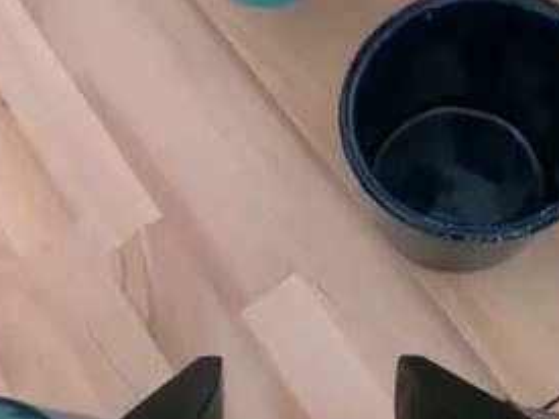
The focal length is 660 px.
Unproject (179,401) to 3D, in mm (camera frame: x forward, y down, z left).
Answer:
(83, 25, 13)

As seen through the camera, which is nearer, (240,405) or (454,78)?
(454,78)

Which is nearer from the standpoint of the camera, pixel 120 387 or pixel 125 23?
pixel 120 387

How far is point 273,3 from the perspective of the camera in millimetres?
339

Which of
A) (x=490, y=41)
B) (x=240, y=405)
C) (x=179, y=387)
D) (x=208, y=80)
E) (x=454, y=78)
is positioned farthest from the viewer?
(x=208, y=80)

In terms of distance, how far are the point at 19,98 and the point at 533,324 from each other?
35.2 cm

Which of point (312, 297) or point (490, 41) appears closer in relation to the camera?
point (490, 41)

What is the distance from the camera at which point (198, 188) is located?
0.406 meters

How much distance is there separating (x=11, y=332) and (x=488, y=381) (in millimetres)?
284

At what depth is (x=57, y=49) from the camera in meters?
0.453

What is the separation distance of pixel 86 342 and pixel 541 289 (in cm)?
25.7

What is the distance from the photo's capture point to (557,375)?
304mm

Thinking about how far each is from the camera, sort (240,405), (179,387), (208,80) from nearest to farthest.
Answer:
(179,387) < (240,405) < (208,80)

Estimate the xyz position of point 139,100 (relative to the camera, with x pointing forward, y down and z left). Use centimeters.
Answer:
(43.1, -7.0, 9.1)

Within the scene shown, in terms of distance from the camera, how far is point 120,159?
42.1 centimetres

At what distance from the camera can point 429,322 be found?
359mm

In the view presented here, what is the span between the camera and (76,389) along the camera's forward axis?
382 millimetres

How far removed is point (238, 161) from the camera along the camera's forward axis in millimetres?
406

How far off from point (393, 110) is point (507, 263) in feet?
0.303

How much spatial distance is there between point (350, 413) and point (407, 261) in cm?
8.9

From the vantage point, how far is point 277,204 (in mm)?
394

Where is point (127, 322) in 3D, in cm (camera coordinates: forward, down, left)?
(38.9, 6.8, 9.2)

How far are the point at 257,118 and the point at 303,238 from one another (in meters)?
0.083
